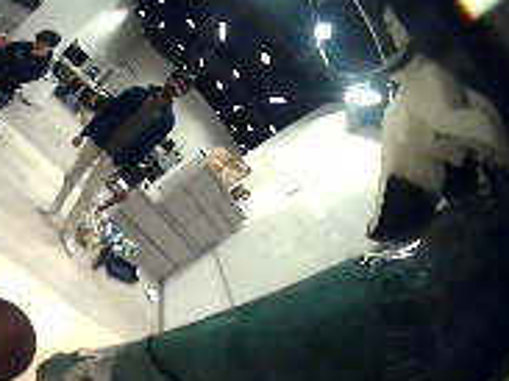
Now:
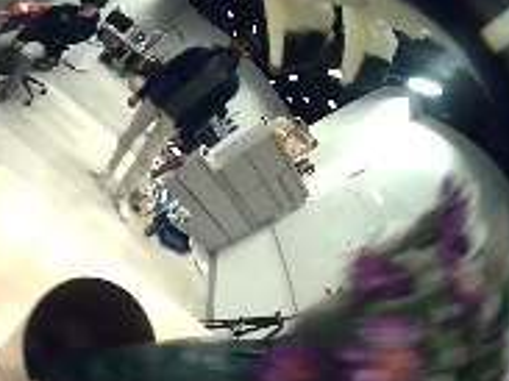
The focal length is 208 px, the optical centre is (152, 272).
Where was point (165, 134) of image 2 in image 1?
[106, 172]
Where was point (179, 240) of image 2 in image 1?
[125, 270]
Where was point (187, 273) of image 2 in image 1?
[135, 301]
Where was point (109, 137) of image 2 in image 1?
[58, 174]
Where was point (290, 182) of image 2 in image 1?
[226, 208]
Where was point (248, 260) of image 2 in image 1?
[193, 283]
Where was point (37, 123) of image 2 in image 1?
out of view
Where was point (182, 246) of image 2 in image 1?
[128, 275]
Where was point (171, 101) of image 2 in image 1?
[110, 140]
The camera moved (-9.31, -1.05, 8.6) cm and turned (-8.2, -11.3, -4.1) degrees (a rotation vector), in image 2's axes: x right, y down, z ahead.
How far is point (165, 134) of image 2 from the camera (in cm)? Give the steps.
Match in image 1: (106, 172)
Lens distortion: too large to triangulate
Depth by eye ≈ 124.9 cm
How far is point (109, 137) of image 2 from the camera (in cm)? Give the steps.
Match in image 1: (58, 174)
Lens distortion: too large to triangulate
Depth by eye ≈ 201.7 cm
